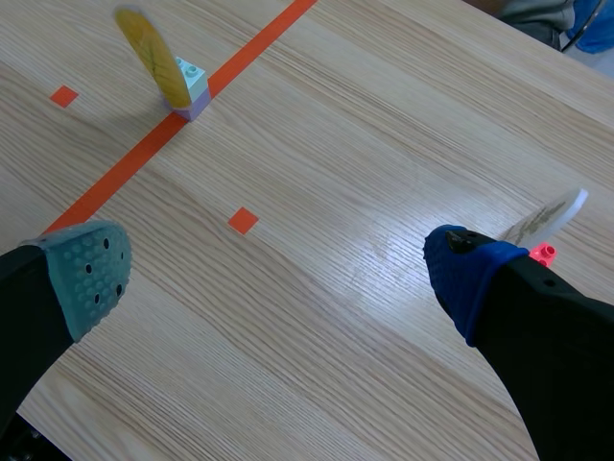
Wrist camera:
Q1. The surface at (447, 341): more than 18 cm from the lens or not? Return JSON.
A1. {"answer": true}

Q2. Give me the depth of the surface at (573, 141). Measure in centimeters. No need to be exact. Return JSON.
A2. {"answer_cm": 40}

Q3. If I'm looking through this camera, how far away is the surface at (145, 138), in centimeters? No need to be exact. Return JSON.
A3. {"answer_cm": 35}

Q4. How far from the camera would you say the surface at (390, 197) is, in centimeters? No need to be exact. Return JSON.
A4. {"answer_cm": 35}

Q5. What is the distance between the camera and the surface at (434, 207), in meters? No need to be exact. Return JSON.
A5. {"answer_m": 0.35}

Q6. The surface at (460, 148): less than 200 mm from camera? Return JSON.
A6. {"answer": false}

